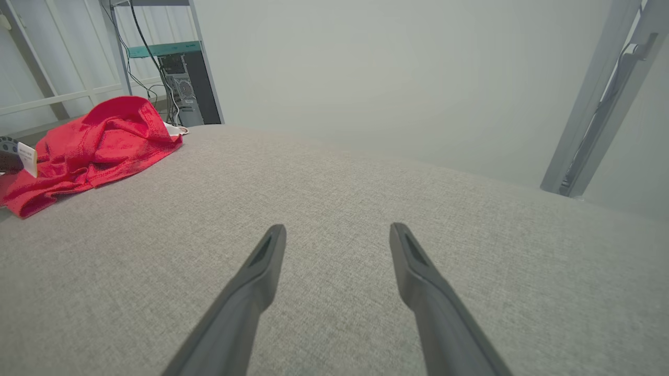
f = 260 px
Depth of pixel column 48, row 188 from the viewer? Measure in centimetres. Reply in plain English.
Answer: 26.0 centimetres.
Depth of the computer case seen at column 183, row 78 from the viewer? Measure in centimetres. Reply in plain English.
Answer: 136.9 centimetres.
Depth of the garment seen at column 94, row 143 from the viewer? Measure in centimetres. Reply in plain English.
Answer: 29.4 centimetres.
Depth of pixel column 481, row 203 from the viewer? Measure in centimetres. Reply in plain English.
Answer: 21.8 centimetres.
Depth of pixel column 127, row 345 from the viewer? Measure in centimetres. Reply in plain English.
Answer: 12.3 centimetres.
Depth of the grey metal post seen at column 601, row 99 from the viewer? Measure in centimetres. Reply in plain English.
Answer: 38.2 centimetres.
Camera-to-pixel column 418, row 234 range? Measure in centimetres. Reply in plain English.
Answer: About 18.0 centimetres from the camera.
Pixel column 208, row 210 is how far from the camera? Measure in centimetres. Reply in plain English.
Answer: The depth is 21.6 centimetres.
